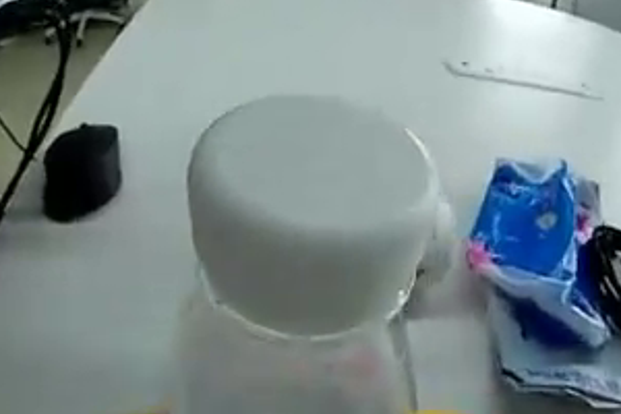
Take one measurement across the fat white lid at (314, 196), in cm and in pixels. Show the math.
Actual span ≈ 3.4 cm
Edge pixels: (314, 98), (314, 334)
Span in pixels = 334 - 98 = 236 px
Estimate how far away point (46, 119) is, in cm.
22.0
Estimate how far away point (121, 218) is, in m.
0.29
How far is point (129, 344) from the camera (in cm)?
21.9
